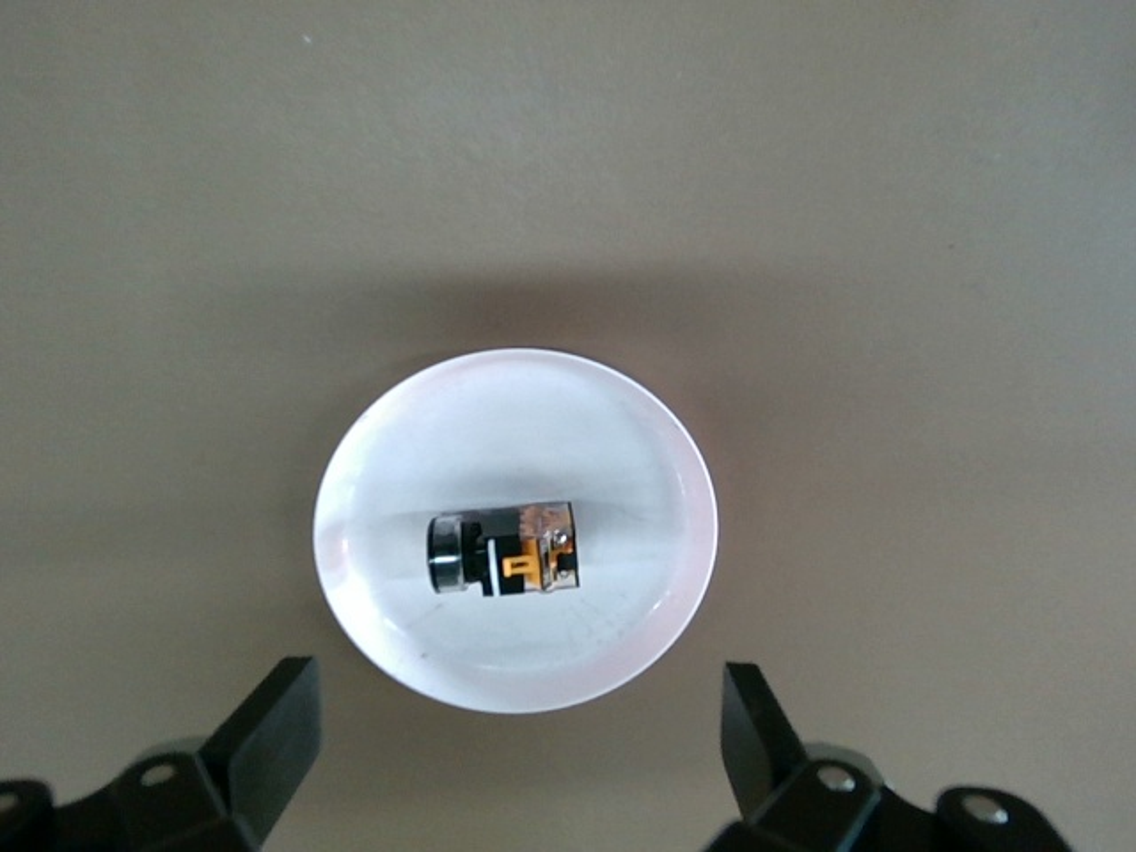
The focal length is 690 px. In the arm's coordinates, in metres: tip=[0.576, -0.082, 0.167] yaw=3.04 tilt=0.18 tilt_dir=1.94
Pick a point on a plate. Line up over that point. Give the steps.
Plate: pixel (499, 426)
Spot straight below the gripper: (516, 461)
Error right in the picture ≈ -0.007 m
Error up in the picture ≈ 0.017 m
Picture right, in the arm's axes = (cos(yaw), sin(yaw)) = (cos(3.04), sin(3.04)) = (-0.995, 0.101)
Picture up, in the arm's axes = (-sin(yaw), cos(yaw)) = (-0.101, -0.995)
Move = error right × picture right + error up × picture up = -0.007 × (-0.995, 0.101) + 0.017 × (-0.101, -0.995) = (0.005, -0.018) m
New position = tip + move = (0.576, -0.082) + (0.005, -0.018) = (0.581, -0.100) m
Distance to move = √(0.005² + (-0.018)²) = 0.019 m
Lined up before moving (within 0.02 m)? 0.019 < 0.02, so yes
